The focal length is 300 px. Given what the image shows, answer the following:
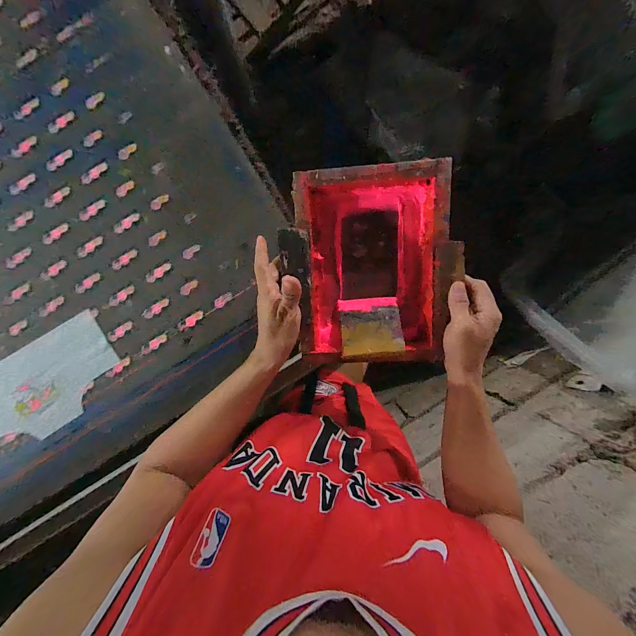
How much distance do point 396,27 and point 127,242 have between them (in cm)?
173.3

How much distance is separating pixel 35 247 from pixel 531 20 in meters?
1.742

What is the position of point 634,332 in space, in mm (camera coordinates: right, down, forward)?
(727, 34, 681)

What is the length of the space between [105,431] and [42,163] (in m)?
0.481

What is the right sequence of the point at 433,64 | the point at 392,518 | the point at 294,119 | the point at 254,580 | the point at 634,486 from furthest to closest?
the point at 294,119 → the point at 433,64 → the point at 634,486 → the point at 392,518 → the point at 254,580

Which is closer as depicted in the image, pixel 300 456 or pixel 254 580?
pixel 254 580

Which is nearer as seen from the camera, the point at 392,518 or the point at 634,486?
the point at 392,518

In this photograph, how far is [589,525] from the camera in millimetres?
430

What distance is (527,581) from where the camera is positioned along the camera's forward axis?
0.742ft

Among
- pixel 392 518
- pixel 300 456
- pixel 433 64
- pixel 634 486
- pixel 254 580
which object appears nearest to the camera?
pixel 254 580

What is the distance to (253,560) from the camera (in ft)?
0.716

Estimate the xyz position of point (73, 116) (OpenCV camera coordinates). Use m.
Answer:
(-0.429, -0.354, 0.521)

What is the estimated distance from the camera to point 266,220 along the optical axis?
1.746 feet

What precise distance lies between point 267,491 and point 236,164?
0.509 metres

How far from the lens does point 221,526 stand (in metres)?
0.241

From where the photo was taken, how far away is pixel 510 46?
1189 mm

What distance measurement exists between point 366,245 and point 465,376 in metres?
0.230

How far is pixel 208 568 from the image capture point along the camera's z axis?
0.688 feet

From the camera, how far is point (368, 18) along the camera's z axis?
1438 mm

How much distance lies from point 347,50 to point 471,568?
2.011 meters

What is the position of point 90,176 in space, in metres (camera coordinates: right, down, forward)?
(-0.398, -0.248, 0.518)

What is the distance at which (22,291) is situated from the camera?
0.517 metres
